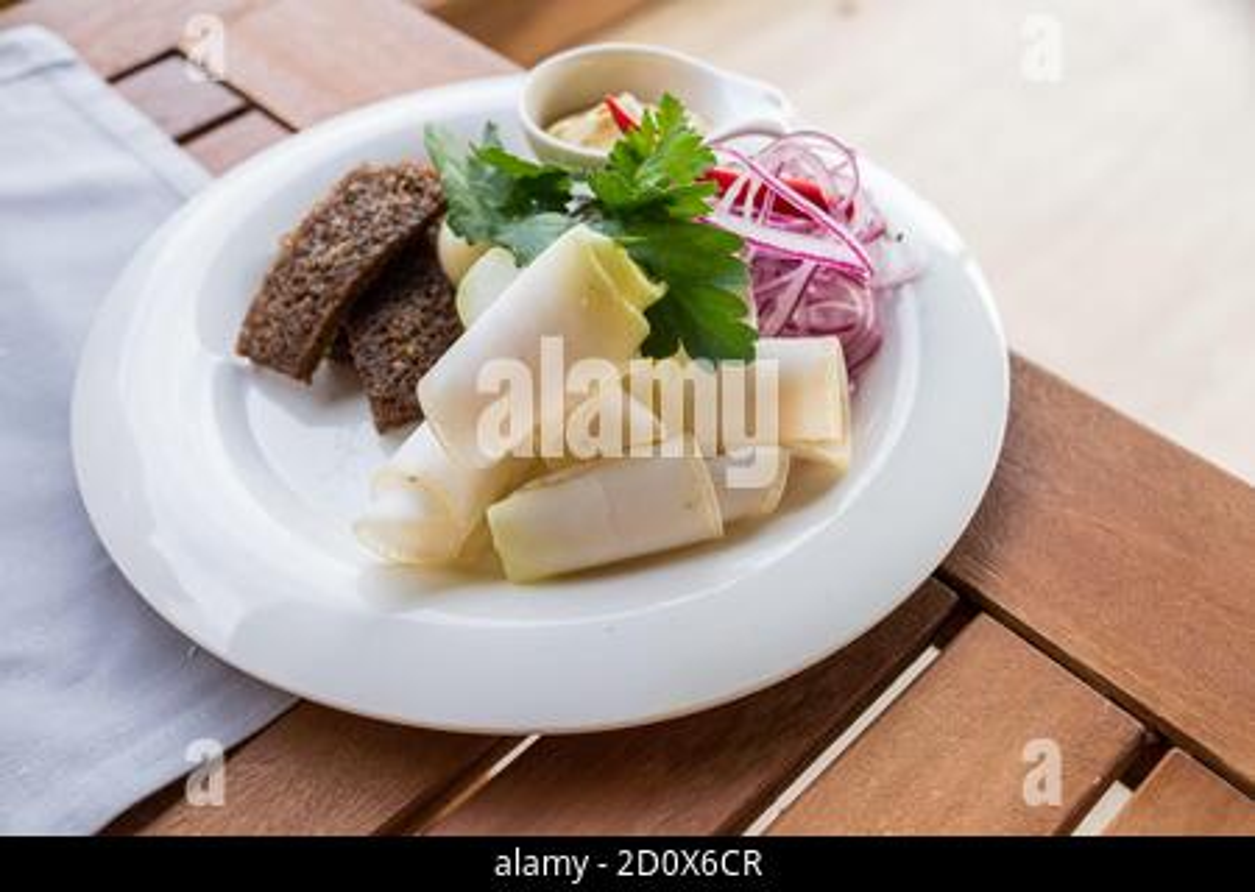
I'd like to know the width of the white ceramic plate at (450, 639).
roughly 252 mm
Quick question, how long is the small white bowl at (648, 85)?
roughly 93 mm
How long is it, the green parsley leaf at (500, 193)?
roughly 49 mm
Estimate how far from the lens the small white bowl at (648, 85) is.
roughly 696 mm
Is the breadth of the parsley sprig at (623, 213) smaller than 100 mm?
yep
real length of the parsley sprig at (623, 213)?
roughly 103 mm
